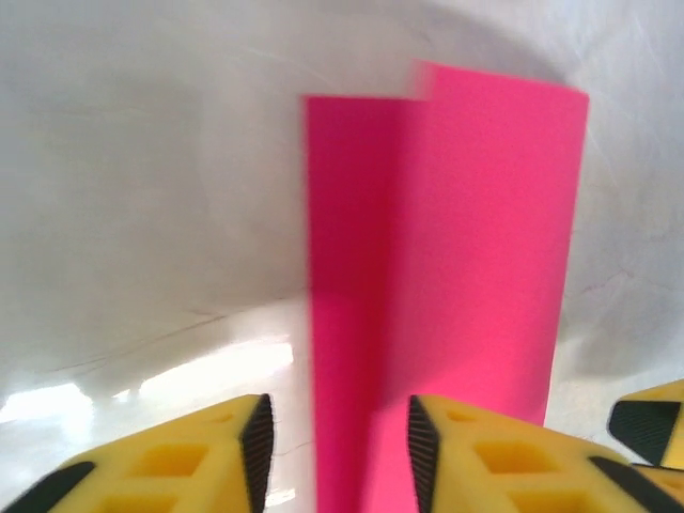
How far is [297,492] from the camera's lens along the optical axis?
0.14 m

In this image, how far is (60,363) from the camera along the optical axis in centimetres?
9.5

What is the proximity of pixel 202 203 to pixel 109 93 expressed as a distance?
0.096 feet

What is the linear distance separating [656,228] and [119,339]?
0.692ft

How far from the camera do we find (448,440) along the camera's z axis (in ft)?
0.23

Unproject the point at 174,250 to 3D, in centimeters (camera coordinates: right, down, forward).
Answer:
(-3.8, -0.2, 9.9)

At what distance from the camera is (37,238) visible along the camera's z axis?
0.285ft

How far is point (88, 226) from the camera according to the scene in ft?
0.30

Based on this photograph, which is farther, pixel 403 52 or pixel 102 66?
pixel 403 52

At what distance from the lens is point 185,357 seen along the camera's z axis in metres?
0.11

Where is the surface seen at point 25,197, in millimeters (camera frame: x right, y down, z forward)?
(-63, -12, 84)

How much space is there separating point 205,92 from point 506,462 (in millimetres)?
96

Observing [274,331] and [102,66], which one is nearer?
[102,66]

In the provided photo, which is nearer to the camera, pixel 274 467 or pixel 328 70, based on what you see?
pixel 328 70

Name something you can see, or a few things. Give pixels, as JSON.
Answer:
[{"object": "pink paper", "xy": [470, 246]}]

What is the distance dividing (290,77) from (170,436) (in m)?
0.08

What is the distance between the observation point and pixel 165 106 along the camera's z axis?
0.09 metres

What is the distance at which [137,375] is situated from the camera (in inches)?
4.06
